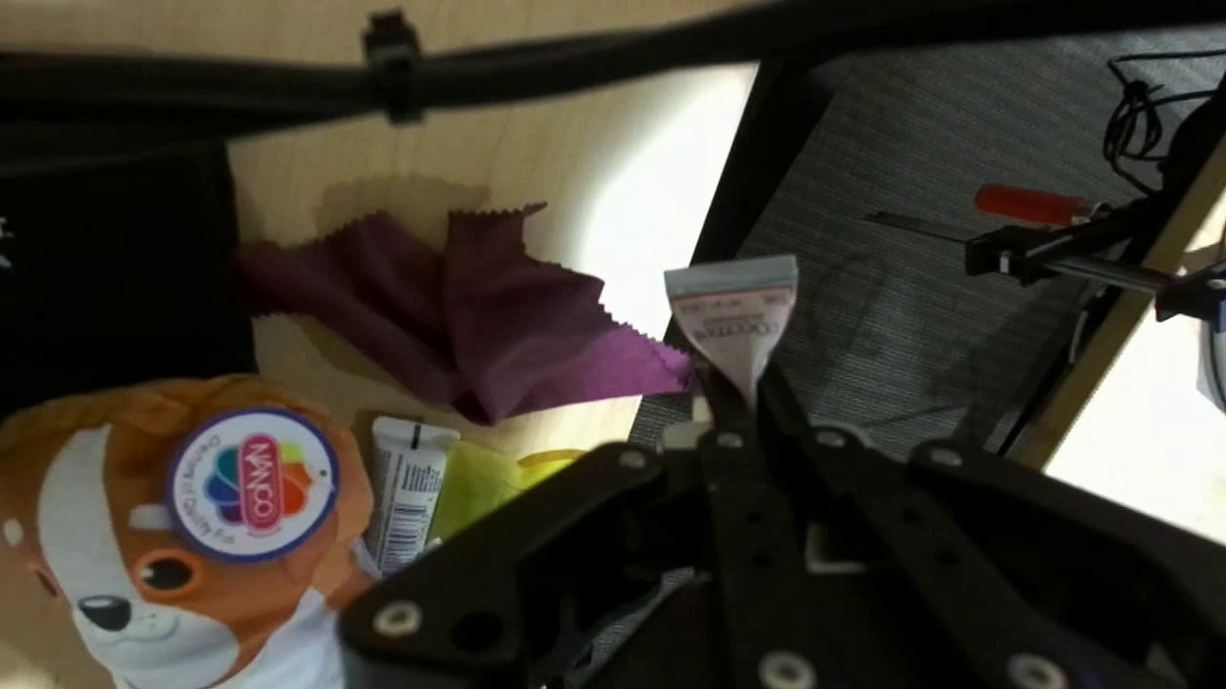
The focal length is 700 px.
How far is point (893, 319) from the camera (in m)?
1.219
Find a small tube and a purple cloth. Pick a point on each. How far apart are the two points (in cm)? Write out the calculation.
Small tube: pixel (734, 316), depth ≈ 15.1 cm
Purple cloth: pixel (516, 335), depth ≈ 24.4 cm
Offset across the image ≈ 6.0 cm
Depth offset = 24.4 − 15.1 = 9.3 cm
Total distance = √(offset across the image² + depth offset²) = √(6.0² + 9.3²) = 11.1 cm
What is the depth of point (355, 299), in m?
0.231
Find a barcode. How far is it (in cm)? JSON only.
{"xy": [409, 493], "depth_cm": 25.7}
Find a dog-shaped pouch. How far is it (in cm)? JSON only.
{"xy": [191, 612], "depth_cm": 19.1}
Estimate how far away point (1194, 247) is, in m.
0.389
